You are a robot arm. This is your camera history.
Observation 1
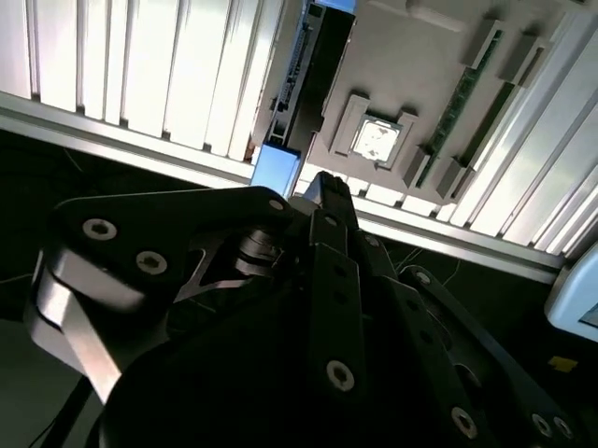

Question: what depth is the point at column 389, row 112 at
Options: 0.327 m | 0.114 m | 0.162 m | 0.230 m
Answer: 0.327 m

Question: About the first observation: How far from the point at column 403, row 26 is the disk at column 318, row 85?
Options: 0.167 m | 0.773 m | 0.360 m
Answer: 0.167 m

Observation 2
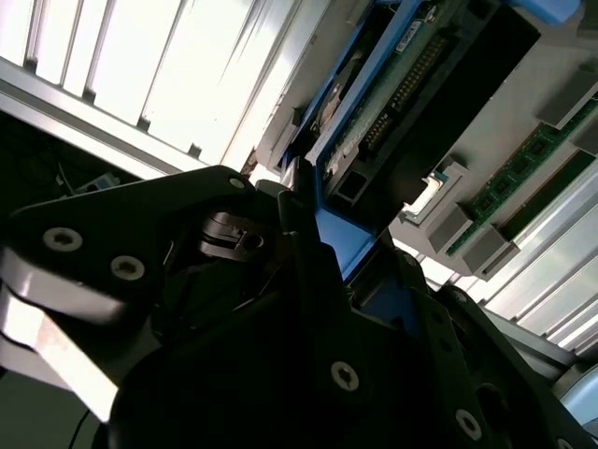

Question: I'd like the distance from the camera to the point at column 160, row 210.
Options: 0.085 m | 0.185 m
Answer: 0.085 m

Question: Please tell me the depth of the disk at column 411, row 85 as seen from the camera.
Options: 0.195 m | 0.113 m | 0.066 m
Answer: 0.113 m

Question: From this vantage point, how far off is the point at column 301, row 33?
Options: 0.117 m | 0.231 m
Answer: 0.231 m

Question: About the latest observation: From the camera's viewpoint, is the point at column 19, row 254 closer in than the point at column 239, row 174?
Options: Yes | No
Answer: Yes

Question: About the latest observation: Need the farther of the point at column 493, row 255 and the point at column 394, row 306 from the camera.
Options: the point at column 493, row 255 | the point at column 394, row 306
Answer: the point at column 493, row 255

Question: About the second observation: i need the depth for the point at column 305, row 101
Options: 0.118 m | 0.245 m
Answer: 0.245 m

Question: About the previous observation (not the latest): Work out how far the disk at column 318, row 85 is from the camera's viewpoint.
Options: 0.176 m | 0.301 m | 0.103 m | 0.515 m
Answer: 0.176 m

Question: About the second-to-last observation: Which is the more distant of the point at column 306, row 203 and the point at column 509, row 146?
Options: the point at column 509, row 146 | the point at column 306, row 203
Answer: the point at column 509, row 146

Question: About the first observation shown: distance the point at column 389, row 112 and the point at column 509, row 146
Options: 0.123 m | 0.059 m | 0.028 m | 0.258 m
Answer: 0.123 m

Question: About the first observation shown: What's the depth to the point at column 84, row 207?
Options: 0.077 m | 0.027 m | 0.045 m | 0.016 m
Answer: 0.077 m

